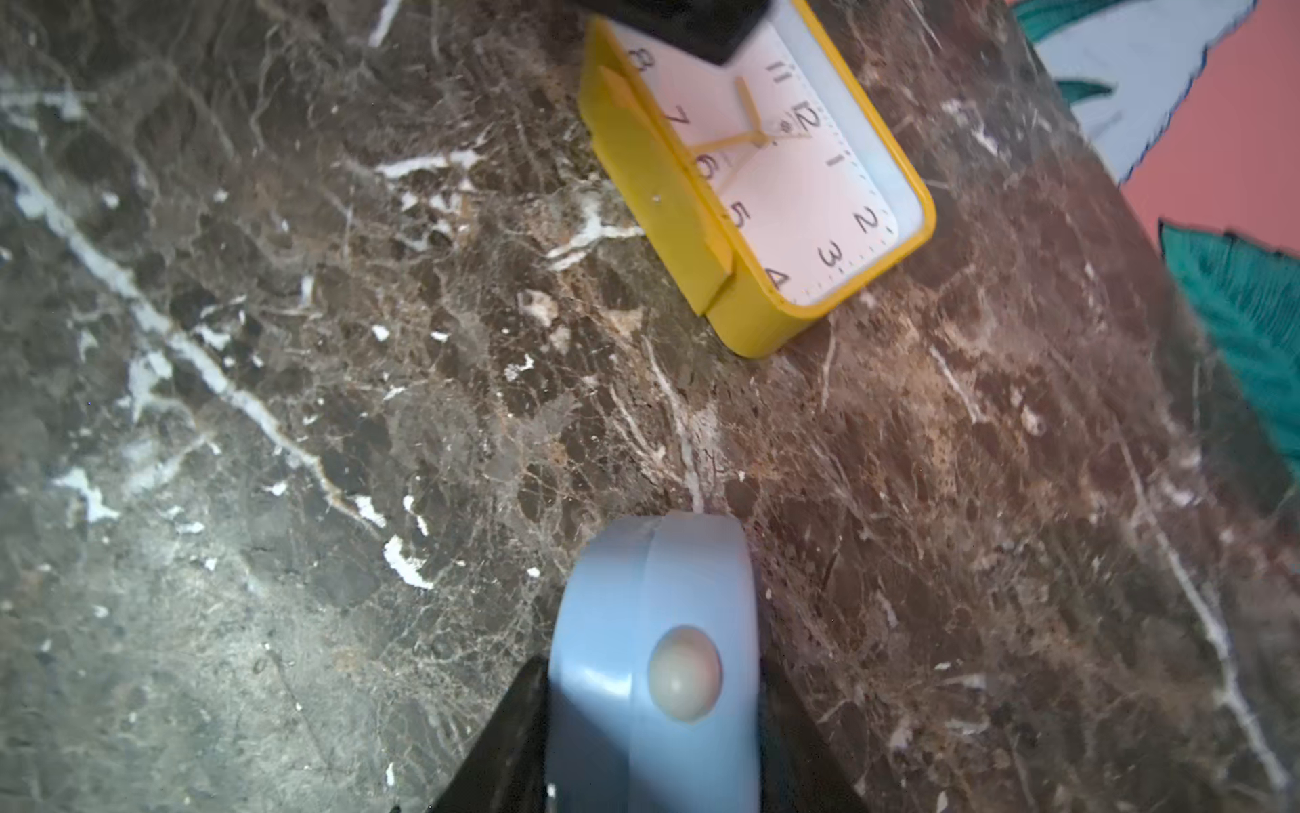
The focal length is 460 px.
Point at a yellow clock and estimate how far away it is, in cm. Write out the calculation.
Pixel: (751, 156)
Edge pixels: (634, 215), (852, 74)
Size in pixels = √((852 - 634)² + (215 - 74)²) = 260 px
Physical size ≈ 11.0 cm
Distance = focal length · physical size / size in pixels = 460 · 11.0 / 260 = 19.5 cm
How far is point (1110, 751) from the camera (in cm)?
21.8
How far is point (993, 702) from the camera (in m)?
0.21
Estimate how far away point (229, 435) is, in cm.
15.2
